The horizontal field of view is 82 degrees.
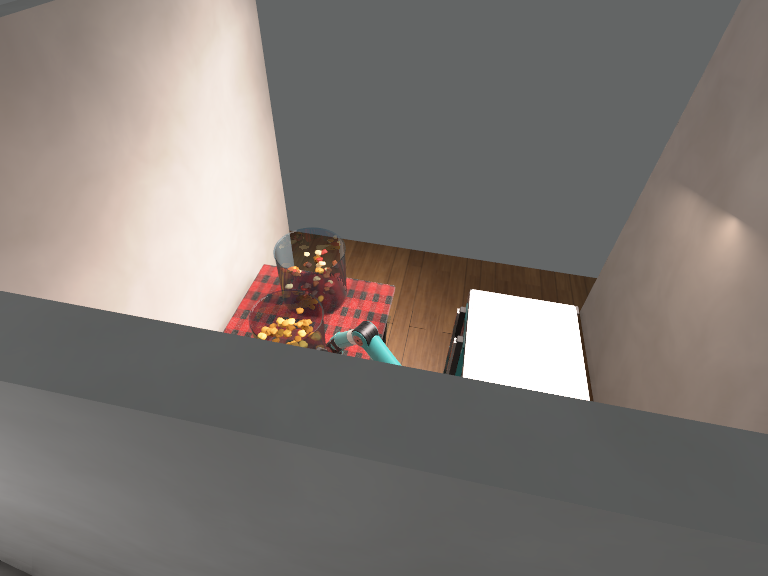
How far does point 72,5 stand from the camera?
1431mm

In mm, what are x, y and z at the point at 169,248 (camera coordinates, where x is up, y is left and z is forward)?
(193, 1049, 2151)

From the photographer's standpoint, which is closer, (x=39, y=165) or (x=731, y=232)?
(x=39, y=165)

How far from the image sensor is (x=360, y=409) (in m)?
0.40

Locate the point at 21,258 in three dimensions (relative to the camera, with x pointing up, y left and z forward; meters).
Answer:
(0.094, 1.155, 1.401)

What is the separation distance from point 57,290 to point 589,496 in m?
1.79

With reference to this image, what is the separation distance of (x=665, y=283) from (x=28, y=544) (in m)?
2.93

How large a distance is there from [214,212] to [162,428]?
2300 millimetres

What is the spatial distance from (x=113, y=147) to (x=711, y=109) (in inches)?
113.07

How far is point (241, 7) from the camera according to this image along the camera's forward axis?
7.986 ft

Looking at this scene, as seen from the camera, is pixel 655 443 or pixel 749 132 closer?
pixel 655 443

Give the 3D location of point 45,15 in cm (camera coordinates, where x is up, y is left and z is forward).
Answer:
(83.5, 103.8, 134.8)

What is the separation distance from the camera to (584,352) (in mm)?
3553

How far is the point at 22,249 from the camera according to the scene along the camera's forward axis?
139.9 centimetres

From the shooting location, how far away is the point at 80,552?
3.380 ft

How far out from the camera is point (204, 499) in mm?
541

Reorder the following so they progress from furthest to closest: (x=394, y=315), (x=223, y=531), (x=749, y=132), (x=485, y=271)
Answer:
(x=485, y=271)
(x=394, y=315)
(x=749, y=132)
(x=223, y=531)

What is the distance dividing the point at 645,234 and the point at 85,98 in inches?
120.06

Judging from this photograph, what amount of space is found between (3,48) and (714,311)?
282.0 cm

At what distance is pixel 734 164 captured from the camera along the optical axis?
80.85 inches

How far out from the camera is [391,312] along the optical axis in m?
3.79

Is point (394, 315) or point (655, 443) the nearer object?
point (655, 443)

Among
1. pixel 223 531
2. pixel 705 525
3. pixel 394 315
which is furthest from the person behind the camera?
pixel 394 315
